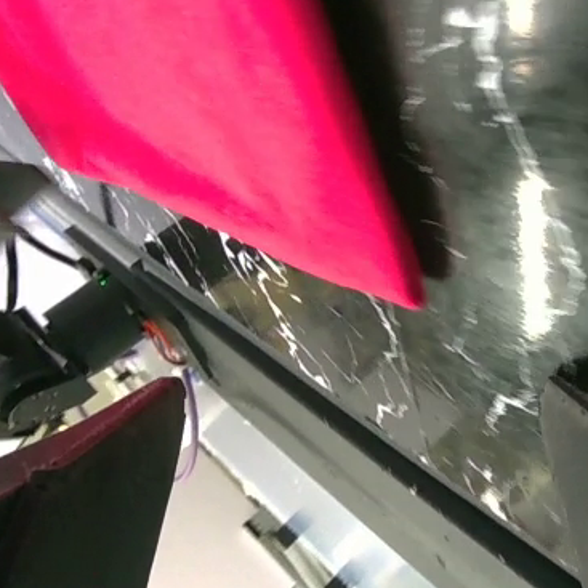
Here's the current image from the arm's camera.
Input: gripper pushed 5 cm where it points... still short of the red cloth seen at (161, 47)? (Y/N)
Output: Y
Input: Operator check: the red cloth left or right of TCP?
Output: left
